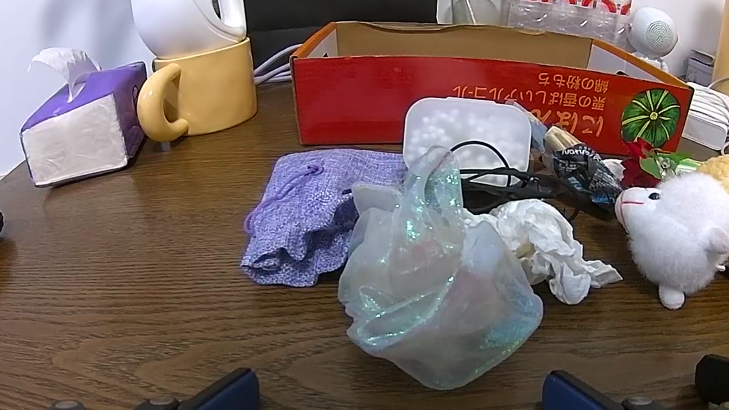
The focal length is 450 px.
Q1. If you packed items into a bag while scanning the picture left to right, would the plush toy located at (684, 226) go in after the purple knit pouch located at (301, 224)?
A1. yes

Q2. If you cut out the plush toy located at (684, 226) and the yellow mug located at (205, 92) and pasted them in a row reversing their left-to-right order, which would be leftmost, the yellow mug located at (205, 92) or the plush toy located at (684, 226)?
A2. the plush toy

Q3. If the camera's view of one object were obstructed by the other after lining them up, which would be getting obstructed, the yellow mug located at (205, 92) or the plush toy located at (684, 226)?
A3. the yellow mug

